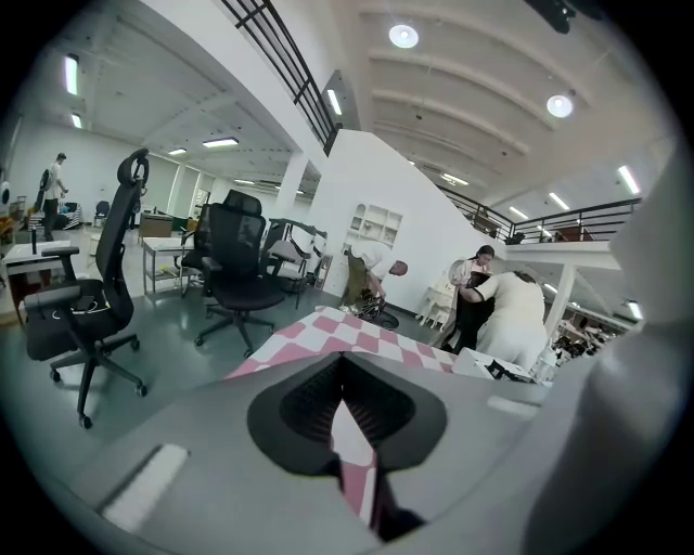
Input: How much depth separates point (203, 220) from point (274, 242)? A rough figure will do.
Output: 0.7 metres
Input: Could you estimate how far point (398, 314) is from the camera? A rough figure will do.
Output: 3.1 metres
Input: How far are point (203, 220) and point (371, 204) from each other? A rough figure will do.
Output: 2.8 metres
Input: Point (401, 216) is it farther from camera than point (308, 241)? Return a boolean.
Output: True
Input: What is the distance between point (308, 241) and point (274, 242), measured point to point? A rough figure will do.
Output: 0.5 metres
